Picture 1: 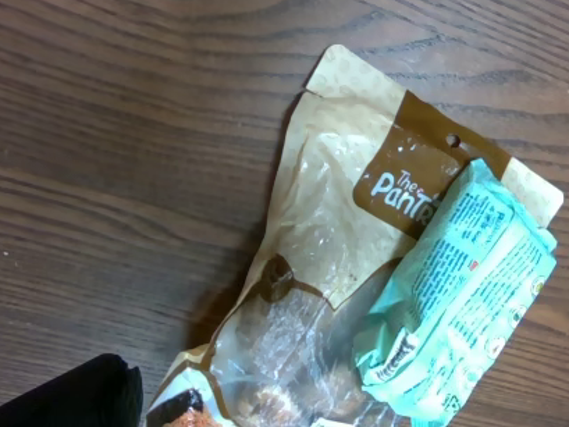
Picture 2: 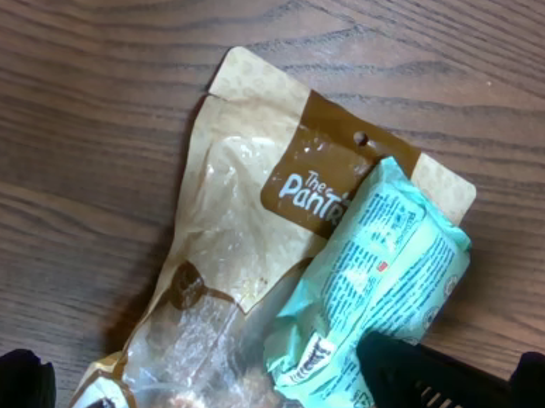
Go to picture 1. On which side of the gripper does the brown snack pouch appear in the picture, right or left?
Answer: right
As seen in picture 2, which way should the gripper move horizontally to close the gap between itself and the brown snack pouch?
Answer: left
